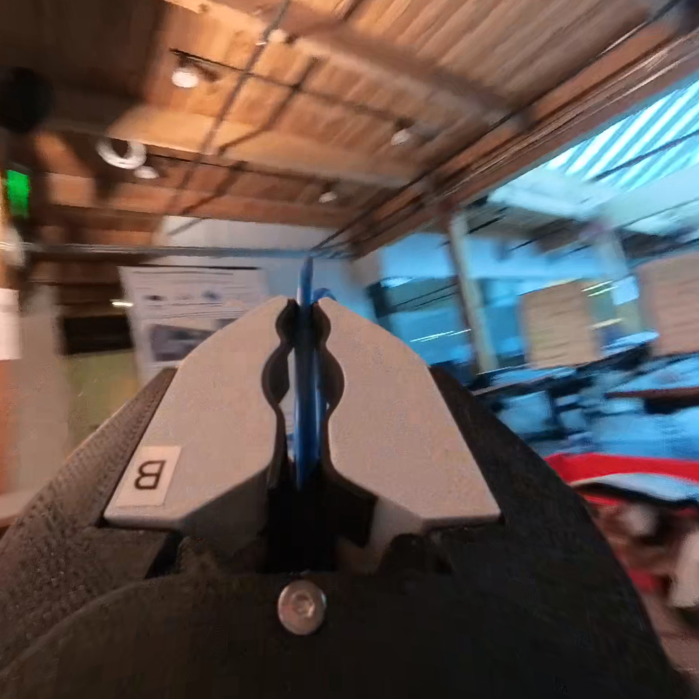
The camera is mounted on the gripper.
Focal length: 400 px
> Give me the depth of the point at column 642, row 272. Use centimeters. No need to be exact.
Close to 149 centimeters.
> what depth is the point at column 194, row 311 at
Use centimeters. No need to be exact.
I'd estimate 72 centimeters.
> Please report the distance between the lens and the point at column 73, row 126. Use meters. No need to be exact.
2.62 meters from the camera.
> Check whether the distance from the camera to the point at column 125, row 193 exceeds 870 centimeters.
No.
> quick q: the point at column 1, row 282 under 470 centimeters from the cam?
Yes.
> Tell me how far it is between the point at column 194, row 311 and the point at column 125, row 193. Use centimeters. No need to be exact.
Estimated: 416 centimeters.
